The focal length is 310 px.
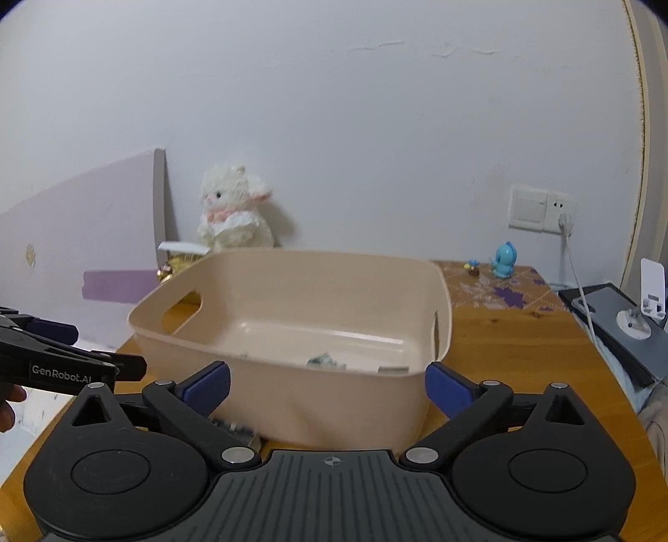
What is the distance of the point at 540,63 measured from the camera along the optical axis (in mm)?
401

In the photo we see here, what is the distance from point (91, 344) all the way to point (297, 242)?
783 millimetres

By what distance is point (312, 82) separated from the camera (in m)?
0.52

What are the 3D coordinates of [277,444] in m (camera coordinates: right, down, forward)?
(-0.053, 0.143, 0.267)

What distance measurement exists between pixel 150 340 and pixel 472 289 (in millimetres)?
505

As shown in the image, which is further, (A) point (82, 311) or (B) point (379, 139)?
(A) point (82, 311)

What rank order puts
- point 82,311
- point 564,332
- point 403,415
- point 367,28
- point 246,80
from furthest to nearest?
1. point 82,311
2. point 246,80
3. point 367,28
4. point 564,332
5. point 403,415

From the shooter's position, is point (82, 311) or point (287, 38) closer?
point (287, 38)

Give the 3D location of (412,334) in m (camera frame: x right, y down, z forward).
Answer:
(0.098, 0.052, 0.381)

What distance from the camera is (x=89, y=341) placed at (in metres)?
0.80

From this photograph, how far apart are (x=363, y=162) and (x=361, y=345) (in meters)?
0.38

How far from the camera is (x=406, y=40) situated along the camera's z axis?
1.457 feet

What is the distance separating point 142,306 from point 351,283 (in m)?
0.25

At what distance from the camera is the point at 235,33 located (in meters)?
0.47

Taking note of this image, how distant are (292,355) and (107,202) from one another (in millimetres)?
678

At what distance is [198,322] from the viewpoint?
1.238 ft

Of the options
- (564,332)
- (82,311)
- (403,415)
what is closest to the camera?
(403,415)

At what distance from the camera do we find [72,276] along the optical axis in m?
0.73

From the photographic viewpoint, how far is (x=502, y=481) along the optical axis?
0.04 metres

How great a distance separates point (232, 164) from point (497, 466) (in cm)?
70.2

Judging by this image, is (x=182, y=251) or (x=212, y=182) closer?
(x=182, y=251)

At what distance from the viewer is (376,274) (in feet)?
1.22

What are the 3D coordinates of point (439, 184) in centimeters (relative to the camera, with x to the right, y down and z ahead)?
(21.1, -21.7, 57.6)
